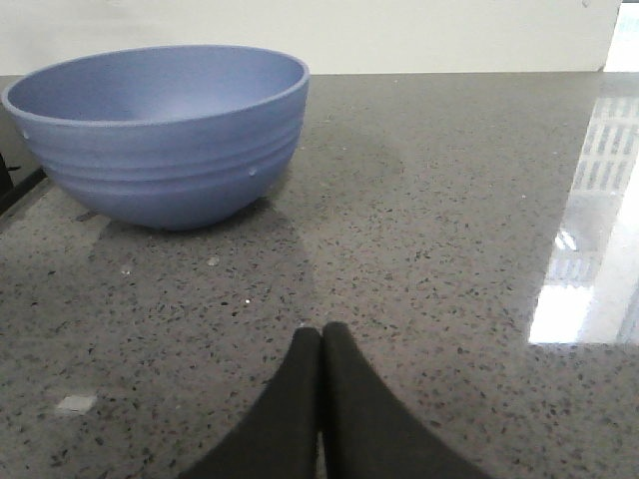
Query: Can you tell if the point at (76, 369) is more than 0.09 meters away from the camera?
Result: yep
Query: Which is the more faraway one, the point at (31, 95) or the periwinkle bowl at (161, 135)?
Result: The point at (31, 95) is more distant.
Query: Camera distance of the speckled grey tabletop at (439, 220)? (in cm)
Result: 27.2 centimeters from the camera.
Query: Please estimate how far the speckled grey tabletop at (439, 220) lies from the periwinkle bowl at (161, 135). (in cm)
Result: approx 15.4 centimeters
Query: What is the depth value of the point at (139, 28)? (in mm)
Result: The depth is 526 millimeters.
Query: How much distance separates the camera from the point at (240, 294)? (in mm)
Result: The point at (240, 294) sits about 218 millimeters away.
